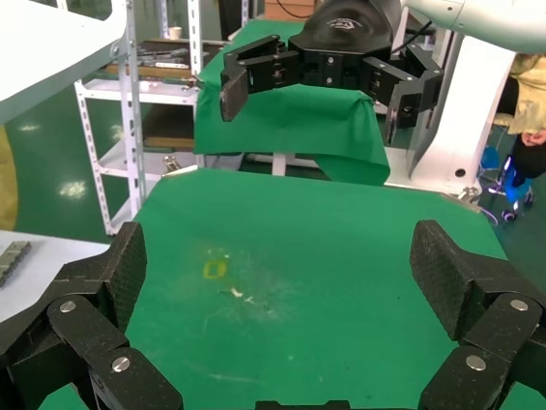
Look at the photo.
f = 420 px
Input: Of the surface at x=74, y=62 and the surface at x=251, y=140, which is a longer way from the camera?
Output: The surface at x=251, y=140 is further away.
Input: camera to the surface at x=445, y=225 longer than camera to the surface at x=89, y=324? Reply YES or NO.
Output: YES
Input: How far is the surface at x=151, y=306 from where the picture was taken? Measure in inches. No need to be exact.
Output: Depth: 21 inches.
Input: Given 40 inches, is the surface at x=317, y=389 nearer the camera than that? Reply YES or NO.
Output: YES
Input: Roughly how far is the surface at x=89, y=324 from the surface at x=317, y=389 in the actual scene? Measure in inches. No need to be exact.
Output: That's roughly 16 inches.
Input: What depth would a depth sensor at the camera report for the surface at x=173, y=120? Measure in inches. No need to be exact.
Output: Close to 79 inches.
